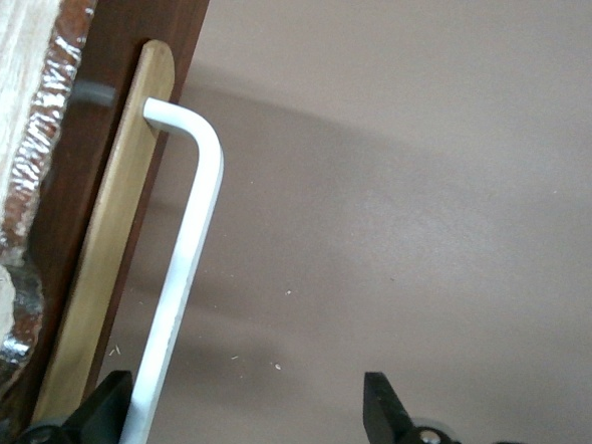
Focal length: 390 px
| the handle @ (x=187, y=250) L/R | Left |
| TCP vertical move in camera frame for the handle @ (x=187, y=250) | Up |
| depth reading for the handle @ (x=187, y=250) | 13.4 cm |
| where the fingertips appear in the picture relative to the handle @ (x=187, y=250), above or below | Below |
